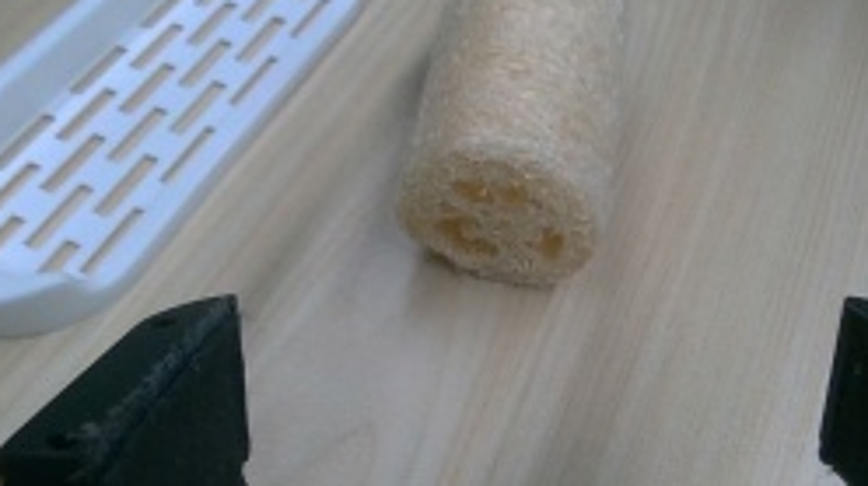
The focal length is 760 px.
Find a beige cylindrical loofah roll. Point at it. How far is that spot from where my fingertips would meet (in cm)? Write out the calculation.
Where the fingertips would meet: at (533, 341), depth ≈ 11.4 cm
Beige cylindrical loofah roll: at (509, 176), depth ≈ 15.3 cm
Ahead = object depth - fingertip depth = 15.3 - 11.4 = 3.9 cm
Right of the fingertips ≈ -0.2 cm
Down from the fingertips ≈ -3.0 cm
Distance = √(ahead² + right² + down²) = √(3.9² + (-0.2)² + (-3.0)²) = 4.9 cm
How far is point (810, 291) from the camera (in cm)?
18.8
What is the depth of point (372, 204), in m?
0.201
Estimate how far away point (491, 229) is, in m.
0.168
